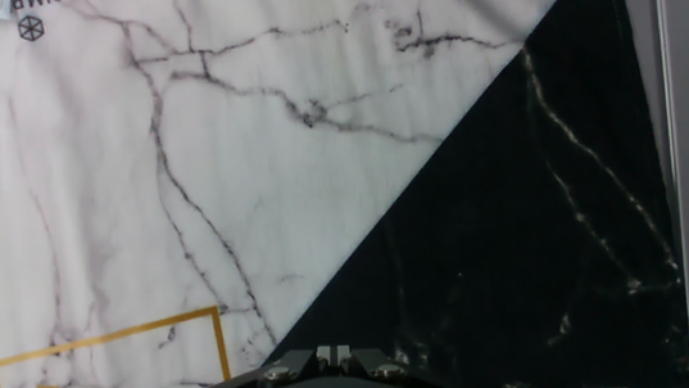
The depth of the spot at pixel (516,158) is 0.411 metres.
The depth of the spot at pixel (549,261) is 0.414 metres.
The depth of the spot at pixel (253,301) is 0.421 metres.
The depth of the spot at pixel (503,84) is 0.409 metres.
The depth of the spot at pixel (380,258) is 0.417 metres.
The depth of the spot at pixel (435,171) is 0.413 metres.
